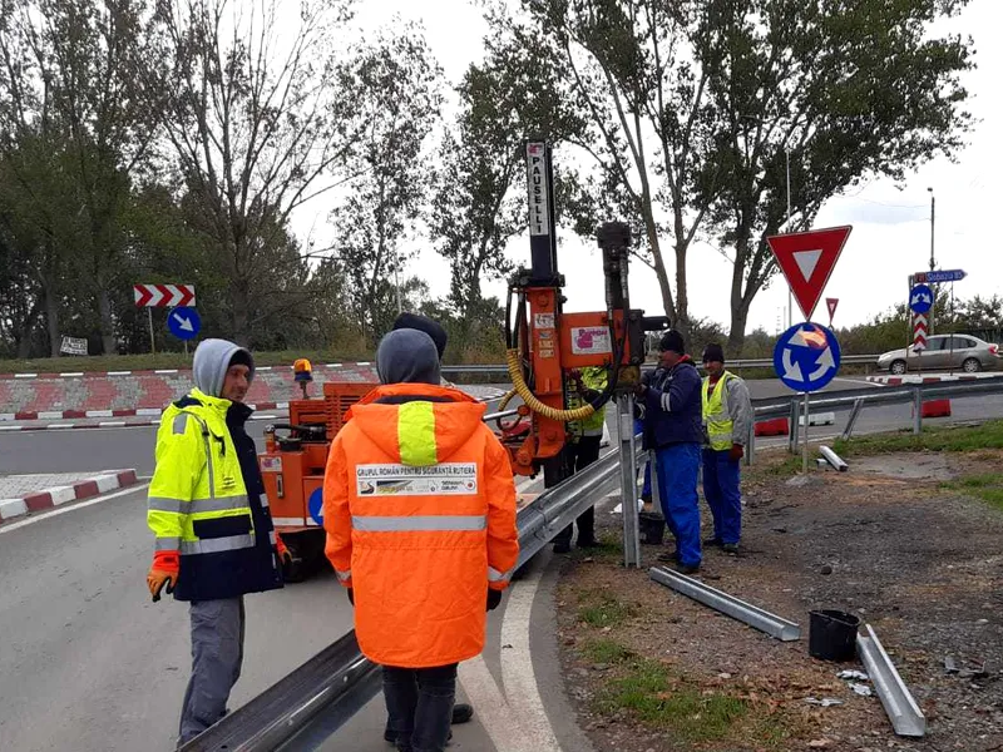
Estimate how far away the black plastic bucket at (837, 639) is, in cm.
504.7
